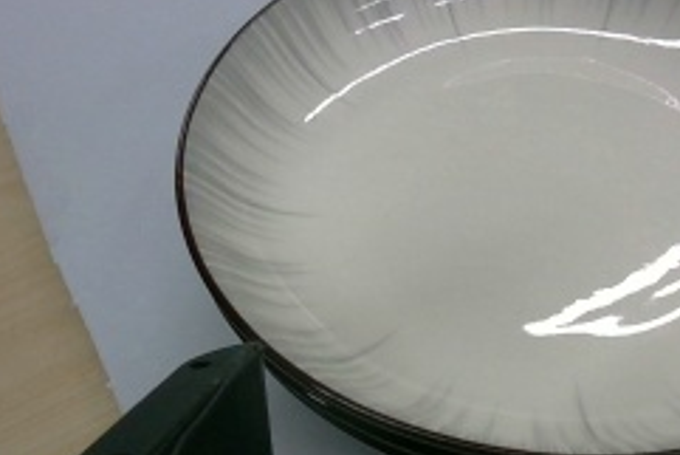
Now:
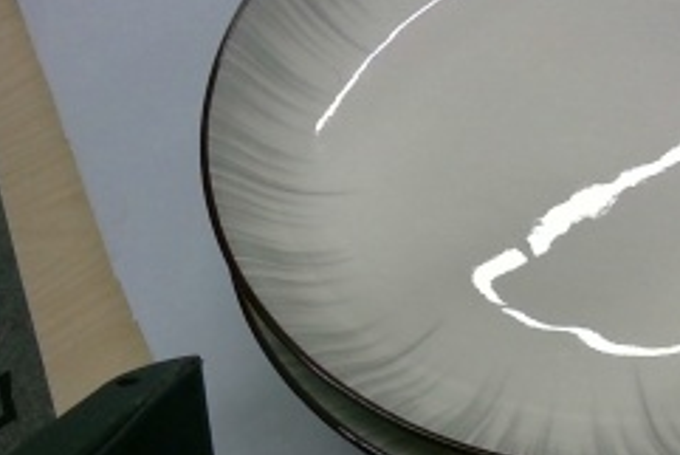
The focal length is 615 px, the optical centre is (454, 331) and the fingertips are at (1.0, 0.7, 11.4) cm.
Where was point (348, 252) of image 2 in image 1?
[310, 265]
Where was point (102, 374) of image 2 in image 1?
[35, 363]
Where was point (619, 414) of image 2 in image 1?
[557, 413]
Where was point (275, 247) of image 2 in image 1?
[242, 252]
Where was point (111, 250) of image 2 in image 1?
[50, 236]
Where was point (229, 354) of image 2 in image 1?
[178, 344]
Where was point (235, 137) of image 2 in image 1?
[210, 150]
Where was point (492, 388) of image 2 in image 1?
[442, 387]
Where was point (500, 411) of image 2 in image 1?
[448, 407]
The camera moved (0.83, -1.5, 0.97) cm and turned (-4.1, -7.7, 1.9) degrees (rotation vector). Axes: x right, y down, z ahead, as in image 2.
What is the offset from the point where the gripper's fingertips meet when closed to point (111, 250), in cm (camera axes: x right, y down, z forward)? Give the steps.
In image 1: (50, 236)
Lens distortion: small
With the camera's turn undone = (50, 236) rotated by (4.1, 7.7, -1.9) degrees = (152, 211)
Parallax in x = 152 - 111 = 41 px
Pixels from centre = 152 - 454 = -302 px
Depth = (focal length · move right - pixels from centre · move ahead) / parallax = (615 · 0.83 - (-302) · 0.97) / 41 = (510.45 - (-292.94)) / 41 = 803.39 / 41 = 19.6 cm
Right of the camera = (x - centre x) · depth / focal length = (111 - 454) · 19.6 / 615 = -10.9 cm
Down from the camera = (y - centre y) · depth / focal length = (250 - 331) · 19.6 / 615 = -2.6 cm
From the fingertips = (right, down, depth) - fingertips = (-10.9, -2.6, 19.6) - (1.0, 0.7, 11.4) = (-11.9, -3.3, 8.2) cm
Between the fingers? no
